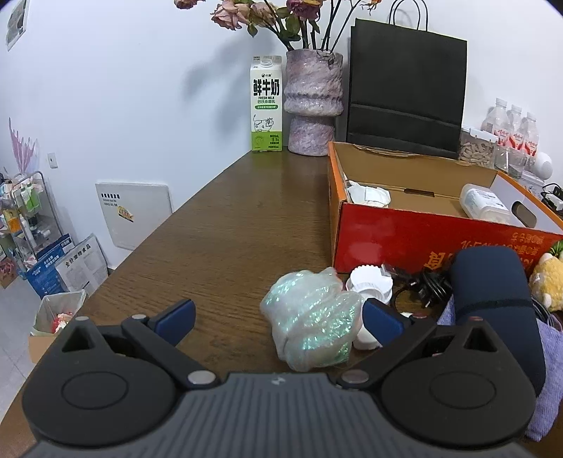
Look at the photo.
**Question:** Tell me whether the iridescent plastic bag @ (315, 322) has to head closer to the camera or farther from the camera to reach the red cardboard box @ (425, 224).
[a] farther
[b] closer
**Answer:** [a]

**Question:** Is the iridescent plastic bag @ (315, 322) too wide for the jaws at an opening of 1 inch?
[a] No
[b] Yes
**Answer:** [b]

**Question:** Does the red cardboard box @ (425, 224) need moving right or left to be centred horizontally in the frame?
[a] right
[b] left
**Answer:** [b]

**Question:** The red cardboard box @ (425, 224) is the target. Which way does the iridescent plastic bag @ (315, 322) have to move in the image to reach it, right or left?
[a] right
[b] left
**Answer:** [a]

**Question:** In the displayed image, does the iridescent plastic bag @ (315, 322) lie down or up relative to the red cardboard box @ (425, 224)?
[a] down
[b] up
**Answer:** [a]

